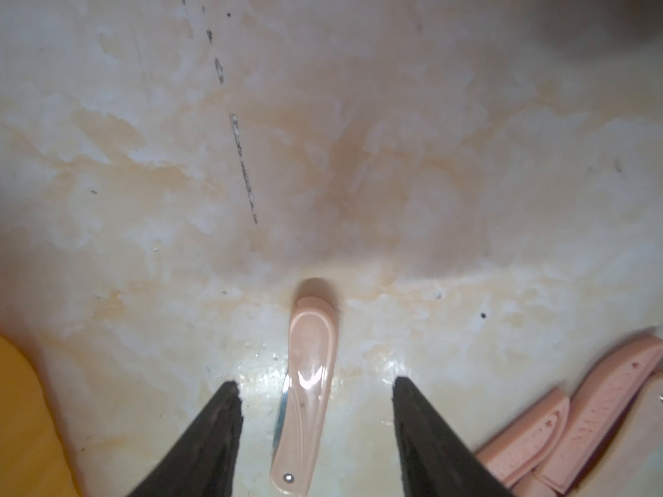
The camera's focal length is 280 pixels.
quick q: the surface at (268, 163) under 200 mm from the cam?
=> yes
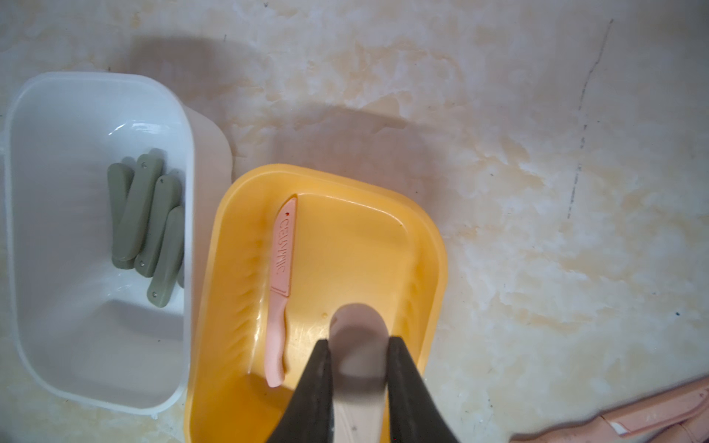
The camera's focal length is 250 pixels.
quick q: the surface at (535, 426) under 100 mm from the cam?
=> no
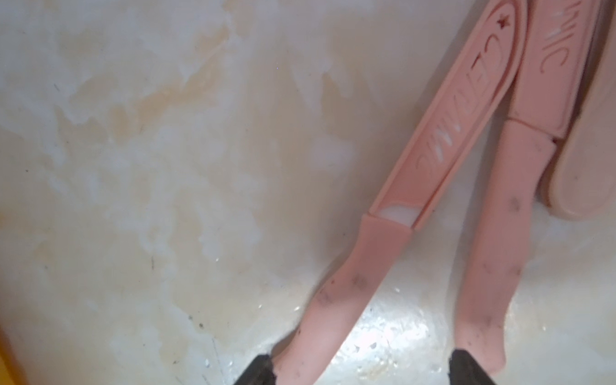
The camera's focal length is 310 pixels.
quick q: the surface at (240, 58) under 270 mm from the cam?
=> yes
